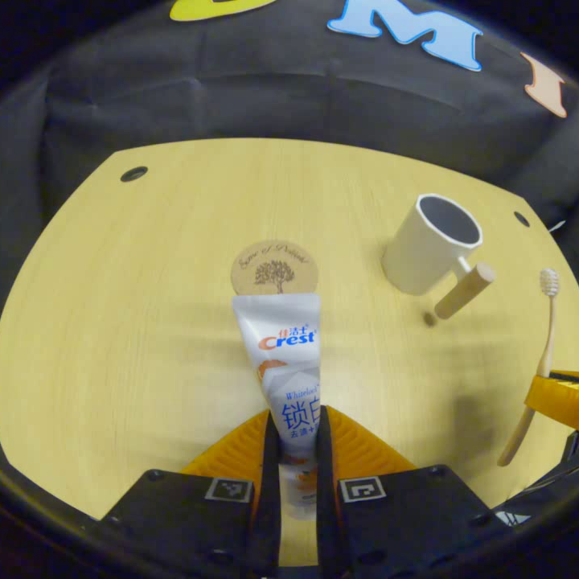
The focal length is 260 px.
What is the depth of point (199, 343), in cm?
23.3
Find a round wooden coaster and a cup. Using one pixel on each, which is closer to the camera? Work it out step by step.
Round wooden coaster: pixel (256, 276), depth ~ 28.2 cm
Cup: pixel (438, 238), depth ~ 20.6 cm
Depths: 20.6 < 28.2
Closer: cup
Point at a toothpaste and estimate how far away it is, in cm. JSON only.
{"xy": [277, 318], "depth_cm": 9.9}
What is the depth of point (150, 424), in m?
0.183
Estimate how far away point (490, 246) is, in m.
0.367
